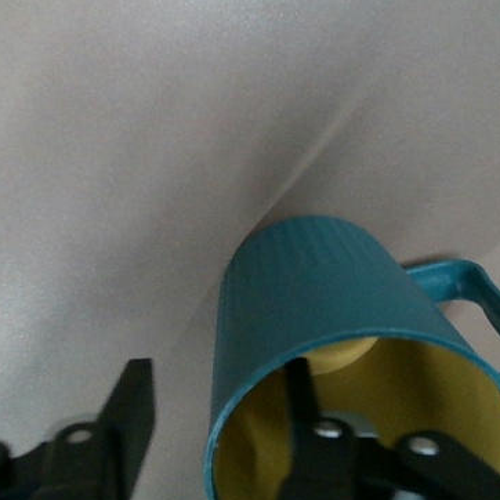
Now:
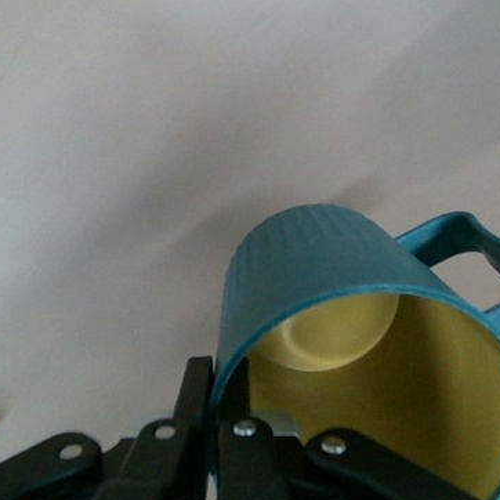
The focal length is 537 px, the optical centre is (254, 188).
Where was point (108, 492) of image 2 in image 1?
on the gripper
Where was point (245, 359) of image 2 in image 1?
on the gripper
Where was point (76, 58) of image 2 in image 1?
out of view
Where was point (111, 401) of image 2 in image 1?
out of view
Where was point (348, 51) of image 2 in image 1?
[94, 307]
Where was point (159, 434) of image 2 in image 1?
on the gripper
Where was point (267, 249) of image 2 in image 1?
moved
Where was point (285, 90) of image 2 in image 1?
[31, 373]
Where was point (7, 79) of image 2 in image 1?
out of view
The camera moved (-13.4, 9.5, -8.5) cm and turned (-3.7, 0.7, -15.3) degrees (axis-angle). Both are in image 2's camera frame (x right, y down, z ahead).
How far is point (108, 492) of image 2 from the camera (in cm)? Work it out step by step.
Same point in image 1: it moves with the camera, so can't triangulate
Estimated depth ≈ 9.0 cm
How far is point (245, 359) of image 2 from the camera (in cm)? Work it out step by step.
Same point in image 1: it moves with the camera, so can't triangulate
Estimated depth ≈ 15.3 cm
